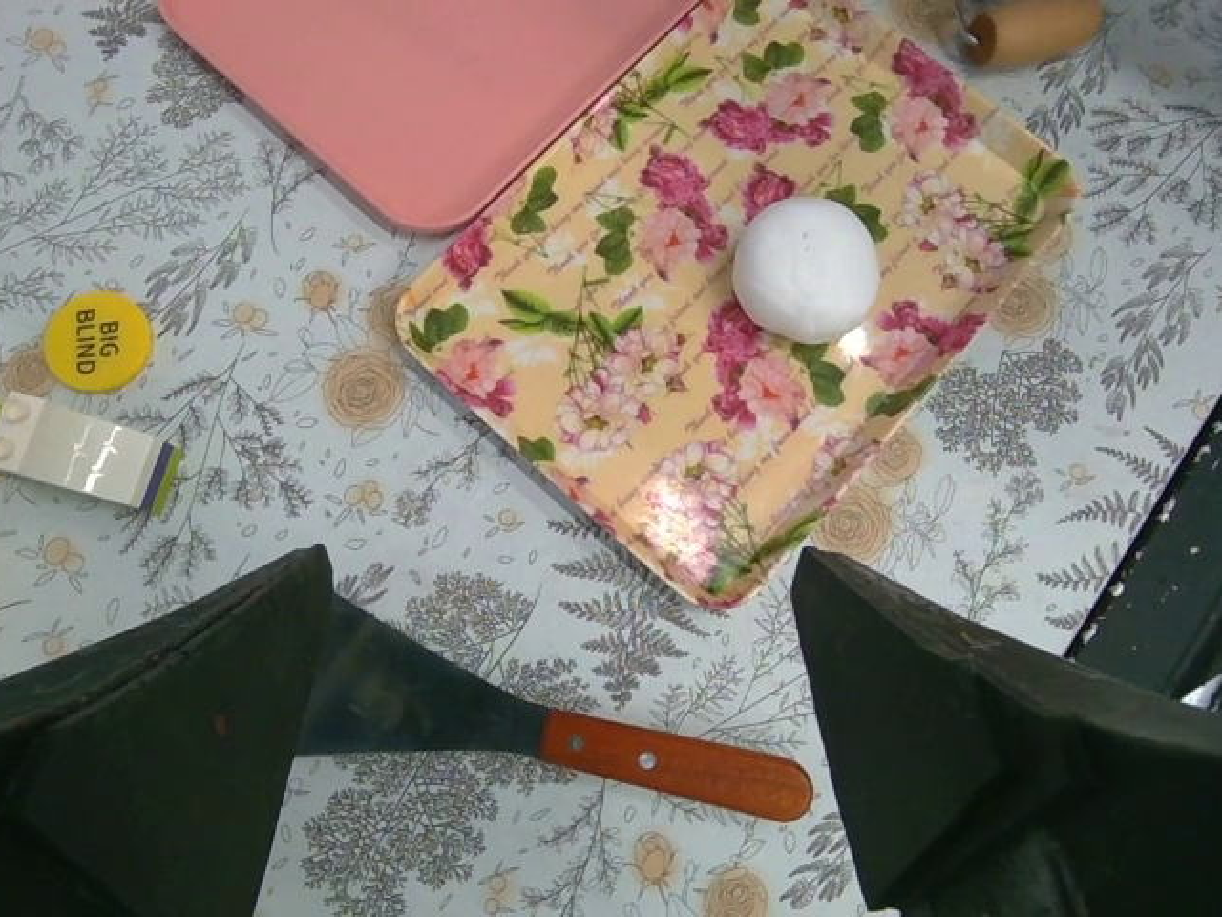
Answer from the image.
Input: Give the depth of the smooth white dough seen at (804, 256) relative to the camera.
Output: About 36.6 cm.
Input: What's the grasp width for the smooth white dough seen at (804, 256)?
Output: About 6.6 cm.
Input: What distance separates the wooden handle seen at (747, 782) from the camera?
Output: About 34.1 cm.
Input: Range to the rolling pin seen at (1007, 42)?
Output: About 41.5 cm.
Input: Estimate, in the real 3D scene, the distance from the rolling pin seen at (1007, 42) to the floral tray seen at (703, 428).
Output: About 25.7 cm.
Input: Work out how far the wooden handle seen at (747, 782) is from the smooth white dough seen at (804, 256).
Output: About 22.9 cm.
